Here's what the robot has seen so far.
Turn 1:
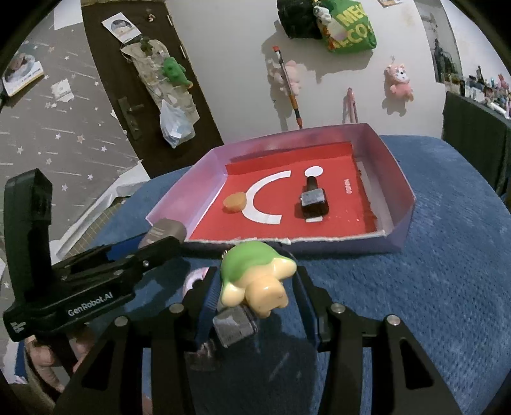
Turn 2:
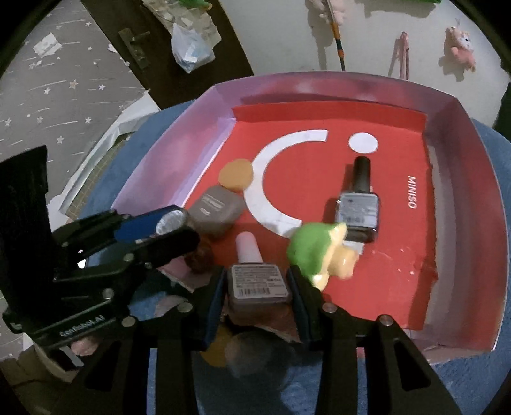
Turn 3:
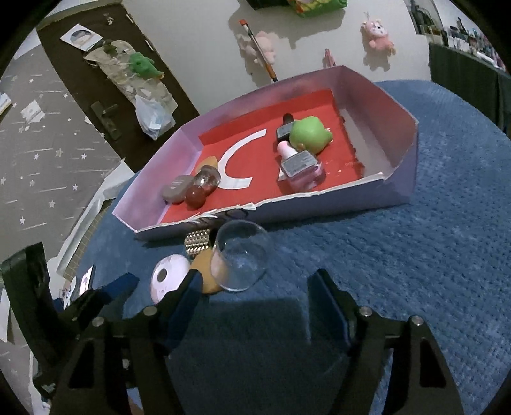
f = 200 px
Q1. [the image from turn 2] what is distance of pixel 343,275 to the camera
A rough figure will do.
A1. ~11 centimetres

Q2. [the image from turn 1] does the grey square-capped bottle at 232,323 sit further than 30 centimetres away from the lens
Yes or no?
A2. no

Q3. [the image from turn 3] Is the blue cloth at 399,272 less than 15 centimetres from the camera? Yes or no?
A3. yes

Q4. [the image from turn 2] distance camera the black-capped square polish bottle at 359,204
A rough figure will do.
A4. ~13 centimetres

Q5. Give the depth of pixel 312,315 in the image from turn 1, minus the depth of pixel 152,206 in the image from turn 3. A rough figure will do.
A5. -19 centimetres

